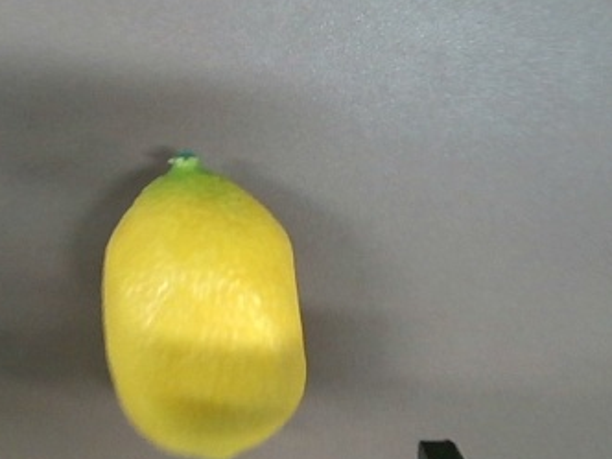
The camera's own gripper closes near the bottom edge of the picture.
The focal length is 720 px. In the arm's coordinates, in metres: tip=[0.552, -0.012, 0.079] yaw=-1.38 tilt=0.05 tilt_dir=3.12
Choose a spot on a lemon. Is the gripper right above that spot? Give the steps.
Lemon: at (203, 321)
Where the gripper would land: (215, 411)
Error right in the image ~ -0.003 m
Error up in the image ~ 0.024 m
Image right, in the arm's axes = (cos(yaw), sin(yaw)) = (cos(-1.38), sin(-1.38)) = (0.190, -0.982)
Image up, in the arm's axes = (-sin(yaw), cos(yaw)) = (0.982, 0.190)
Move = error right * image right + error up * image up = -0.003 * (0.190, -0.982) + 0.024 * (0.982, 0.190) = (0.023, 0.008) m
Target = tip + move = (0.552, -0.012) + (0.023, 0.008) = (0.575, -0.004) m
Length of the move = sqrt(0.023**2 + 0.008**2) = 0.024 m
Lined up (within 0.02 m)? 0.024 >= 0.02, so no
